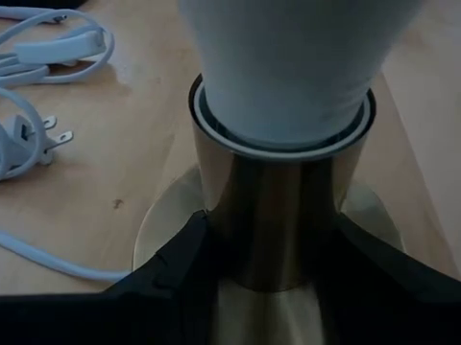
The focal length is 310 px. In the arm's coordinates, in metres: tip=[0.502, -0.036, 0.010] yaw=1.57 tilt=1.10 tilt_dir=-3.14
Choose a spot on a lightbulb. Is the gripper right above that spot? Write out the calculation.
Lightbulb: pixel (289, 66)
Going straight down, the gripper lands at: (268, 251)
Gap right in the image ≈ -0.001 m
Gap up in the image ≈ -0.015 m, after correcting for the viewing angle (in raw pixels, the point is above the landing spot)
Image right, in the arm's axes = (cos(yaw), sin(yaw)) = (cos(1.57), sin(1.57)) = (0.001, 1.000)
Image up, in the arm's axes = (-sin(yaw), cos(yaw)) = (-1.000, 0.001)
Move = gap right × image right + gap up × image up = -0.001 × (0.001, 1.000) + (-0.015) × (-1.000, 0.001) = (0.015, -0.001) m
Goal = tip + move = (0.502, -0.036) + (0.015, -0.001) = (0.517, -0.037) m
Length of the move = √(0.015² + (-0.001)²) = 0.015 m
Lined up (within 0.02 m)? 0.015 < 0.02, so yes
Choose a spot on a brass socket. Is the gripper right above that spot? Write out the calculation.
Brass socket: pixel (279, 220)
Going straight down, the gripper lands at: (268, 251)
Gap right in the image ≈ -0.001 m
Gap up in the image ≈ -0.019 m, after correcting for the viewing angle (in raw pixels, the point is above the landing spot)
Image right, in the arm's axes = (cos(yaw), sin(yaw)) = (cos(1.57), sin(1.57)) = (0.001, 1.000)
Image up, in the arm's axes = (-sin(yaw), cos(yaw)) = (-1.000, 0.001)
Move = gap right × image right + gap up × image up = -0.001 × (0.001, 1.000) + (-0.019) × (-1.000, 0.001) = (0.019, -0.001) m
Goal = tip + move = (0.502, -0.036) + (0.019, -0.001) = (0.521, -0.037) m
Length of the move = √(0.019² + (-0.001)²) = 0.019 m
Lined up (within 0.02 m)? 0.019 < 0.02, so yes
